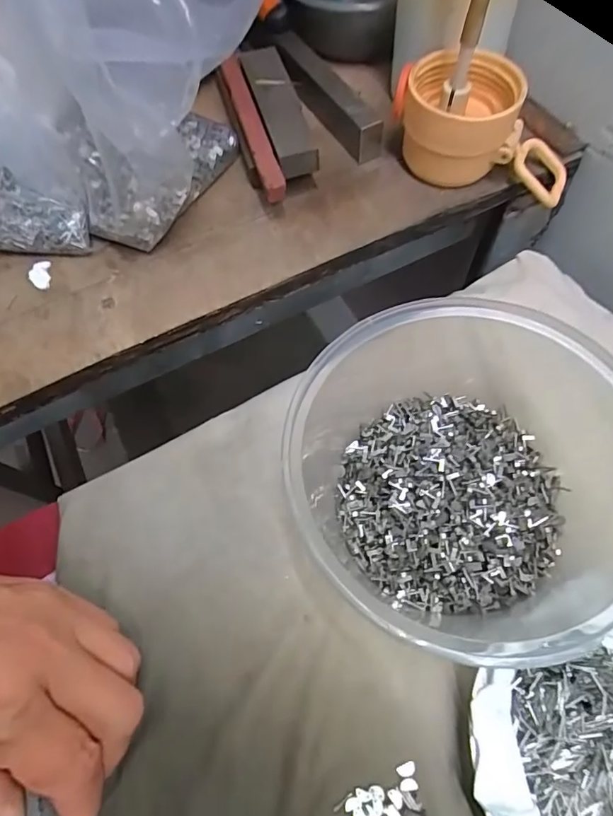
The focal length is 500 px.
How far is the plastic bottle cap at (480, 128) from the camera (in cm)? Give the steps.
Edge pixels: (403, 158), (559, 158)
Actual span ≈ 9.1 cm
Span in pixels = 559 - 403 = 156 px
Distance = focal length * actual span / span in pixels = 500 * 9.1 / 156 = 29.2 cm
